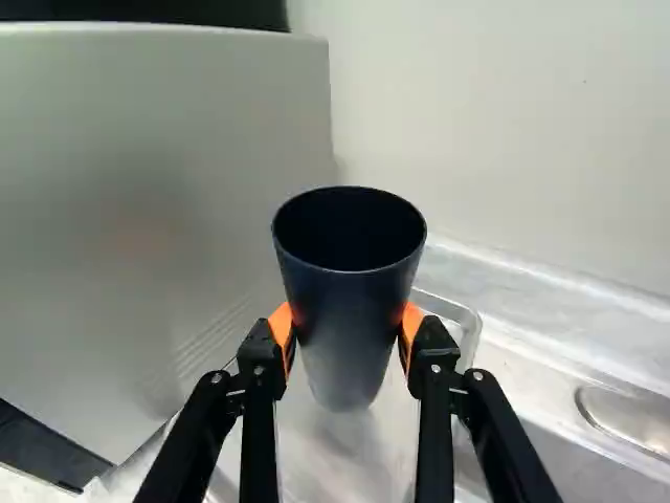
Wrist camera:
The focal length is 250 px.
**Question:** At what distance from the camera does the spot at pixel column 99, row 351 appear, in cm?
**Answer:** Around 17.2 centimeters.

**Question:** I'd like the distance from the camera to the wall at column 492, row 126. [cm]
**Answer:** 27.6 centimeters.

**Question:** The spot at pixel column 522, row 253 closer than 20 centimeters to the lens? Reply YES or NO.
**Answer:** NO

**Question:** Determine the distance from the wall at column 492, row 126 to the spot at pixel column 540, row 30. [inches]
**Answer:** Best guess: 3.3 inches.

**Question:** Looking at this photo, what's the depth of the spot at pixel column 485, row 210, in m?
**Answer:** Its depth is about 0.323 meters.

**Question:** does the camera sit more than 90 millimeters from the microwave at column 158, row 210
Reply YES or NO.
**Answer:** YES

